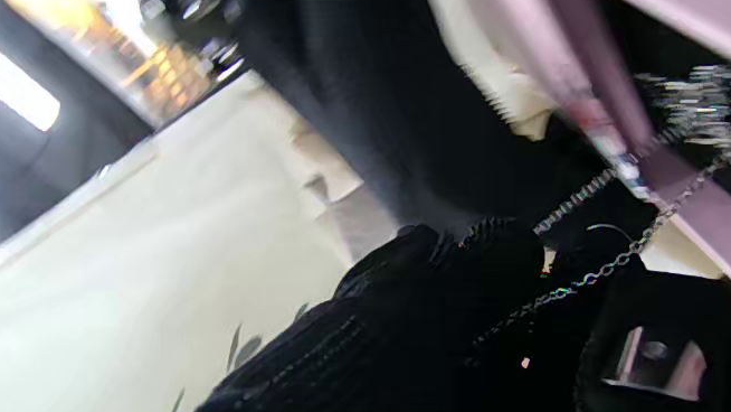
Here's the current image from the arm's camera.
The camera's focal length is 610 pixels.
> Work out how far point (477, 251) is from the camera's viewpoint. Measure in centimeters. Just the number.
9.8
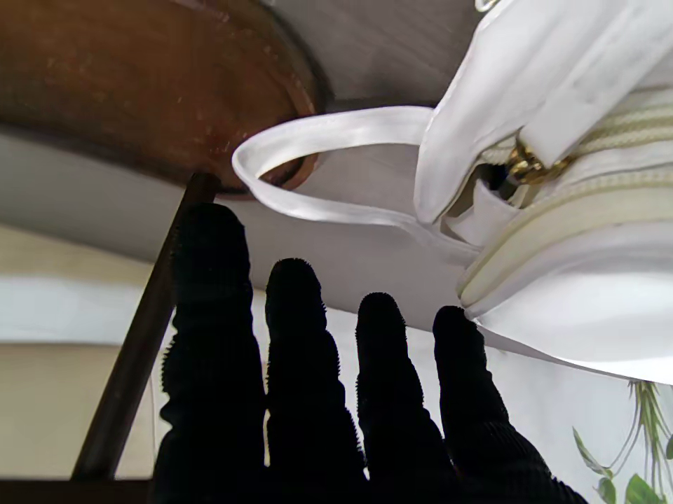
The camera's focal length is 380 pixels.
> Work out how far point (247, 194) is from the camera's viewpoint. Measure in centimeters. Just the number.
23.1
